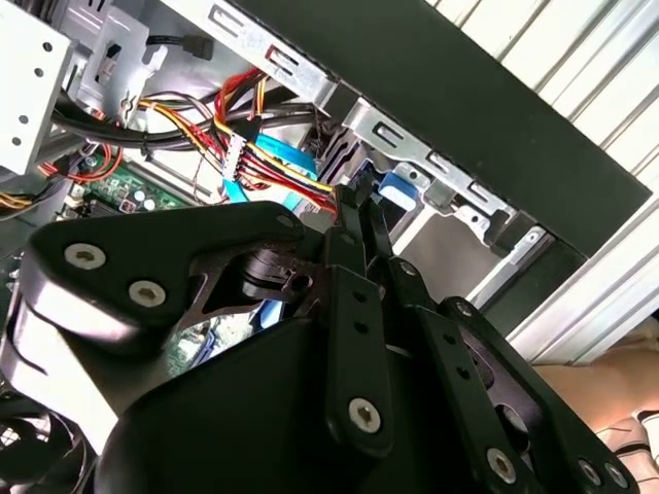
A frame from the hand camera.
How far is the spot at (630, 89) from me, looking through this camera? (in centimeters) About 30.9 centimetres.
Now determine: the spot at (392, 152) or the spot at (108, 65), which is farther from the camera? The spot at (108, 65).
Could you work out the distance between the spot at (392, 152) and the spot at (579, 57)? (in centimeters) About 23.8 centimetres.
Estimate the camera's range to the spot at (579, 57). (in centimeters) About 29.8 centimetres.
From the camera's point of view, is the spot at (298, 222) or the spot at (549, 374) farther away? The spot at (549, 374).
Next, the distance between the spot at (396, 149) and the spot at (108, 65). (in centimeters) About 19.2 centimetres.
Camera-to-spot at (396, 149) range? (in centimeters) About 15.6 centimetres.
